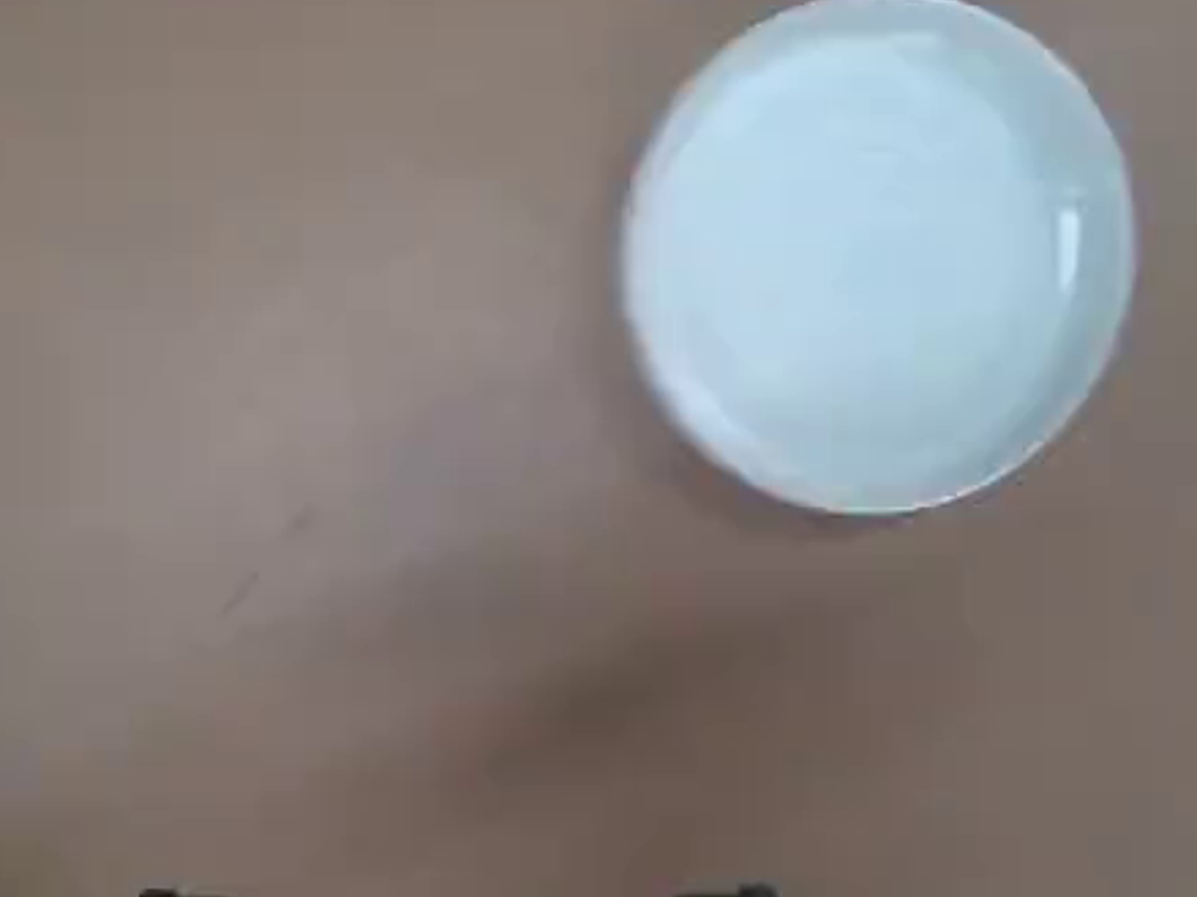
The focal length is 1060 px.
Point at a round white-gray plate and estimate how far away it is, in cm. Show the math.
Location: (876, 246)
Endpoints: (620, 254), (1135, 254)
Apparent size = 1135 - 620 = 515 px
Physical size ≈ 19.1 cm
Distance from the camera = focal length * physical size / apparent size = 1060 * 19.1 / 515 = 39.3 cm
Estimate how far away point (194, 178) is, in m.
0.393
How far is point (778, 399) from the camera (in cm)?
40.1
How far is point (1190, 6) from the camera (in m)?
0.390
